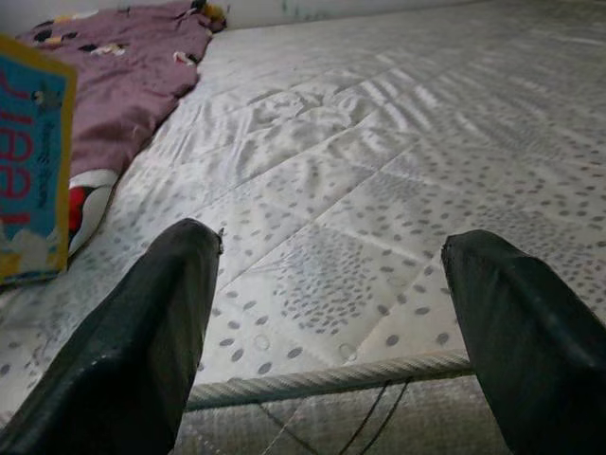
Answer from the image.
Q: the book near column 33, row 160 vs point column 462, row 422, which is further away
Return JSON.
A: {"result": "book near column 33, row 160"}
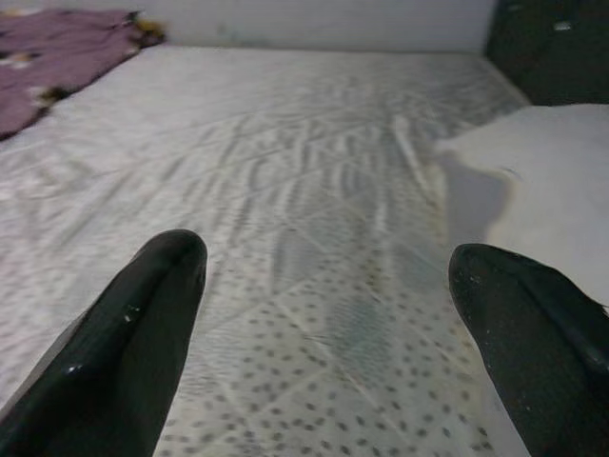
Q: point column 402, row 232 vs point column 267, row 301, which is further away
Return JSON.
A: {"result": "point column 402, row 232"}
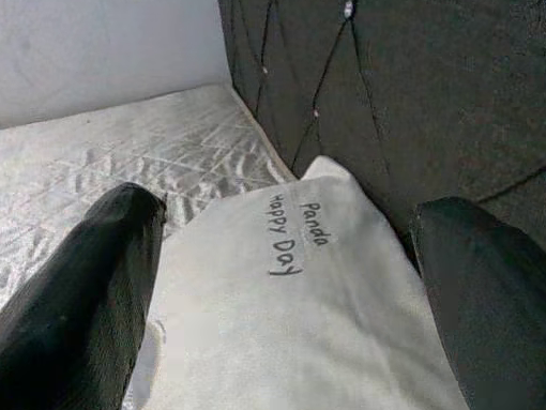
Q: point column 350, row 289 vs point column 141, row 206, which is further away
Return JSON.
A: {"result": "point column 350, row 289"}
